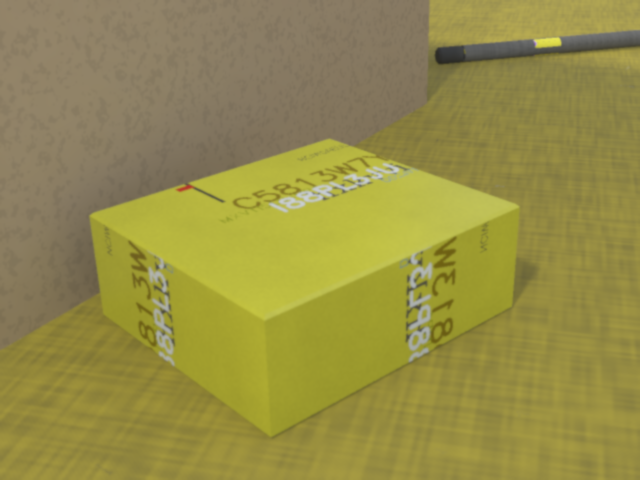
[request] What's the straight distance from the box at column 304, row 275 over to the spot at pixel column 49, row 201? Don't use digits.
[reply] Eight centimetres.
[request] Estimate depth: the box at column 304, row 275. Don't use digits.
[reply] Twenty centimetres.
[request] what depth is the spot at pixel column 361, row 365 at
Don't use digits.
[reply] Twenty-one centimetres.
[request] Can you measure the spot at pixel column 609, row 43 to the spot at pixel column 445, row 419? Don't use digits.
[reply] Thirty-four centimetres.
